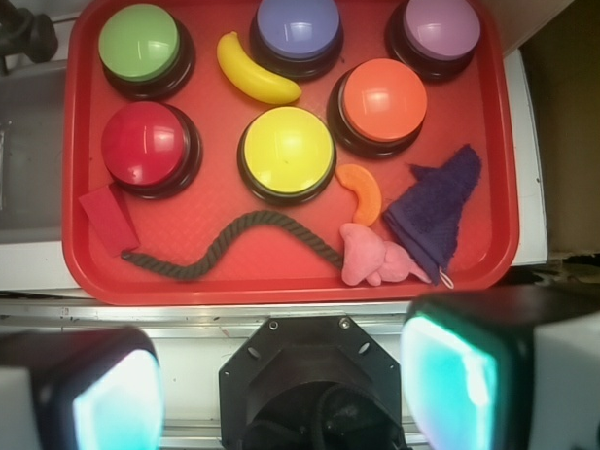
Operator: For my depth test, please say which of the spot at (x=512, y=74) and the pink plush toy @ (x=371, y=259) is the farther object.
Robot: The spot at (x=512, y=74) is deeper.
Operator: What distance separates the red tray @ (x=280, y=275) from the camera? Answer in inches.
Robot: Approximately 11.4 in.
Operator: How far is the ragged dark purple cloth @ (x=435, y=212) away from the spot at (x=3, y=140)? Answer in inches.
Robot: They're about 16.5 in apart.
Operator: depth of the yellow banana @ (x=255, y=71)
Answer in inches.
Robot: The depth is 11.0 in.
Operator: What distance separates the purple button @ (x=299, y=24) from the camera? Answer in inches.
Robot: Somewhere near 10.6 in.
Operator: what depth is the ragged dark purple cloth @ (x=435, y=212) at
Answer in inches.
Robot: I'd say 11.0 in.
